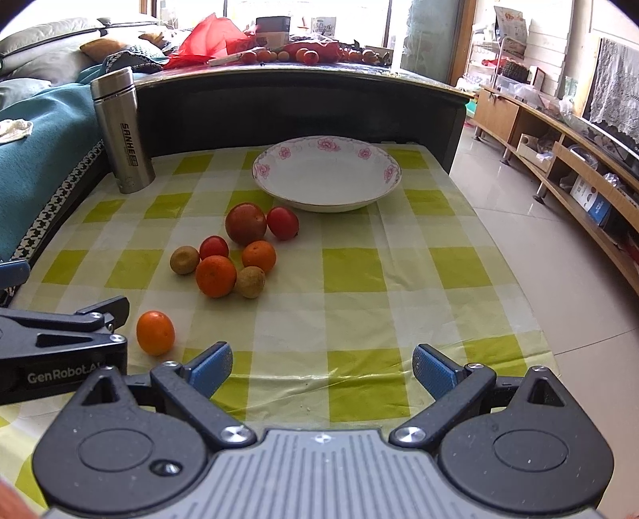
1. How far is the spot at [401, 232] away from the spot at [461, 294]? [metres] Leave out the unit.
0.097
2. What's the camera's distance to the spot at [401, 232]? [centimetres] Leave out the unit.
31.8
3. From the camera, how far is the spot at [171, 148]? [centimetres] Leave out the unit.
44.3
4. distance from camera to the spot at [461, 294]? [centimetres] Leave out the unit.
26.0
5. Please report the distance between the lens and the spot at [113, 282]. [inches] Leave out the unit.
10.1
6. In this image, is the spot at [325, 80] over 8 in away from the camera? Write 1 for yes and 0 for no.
1
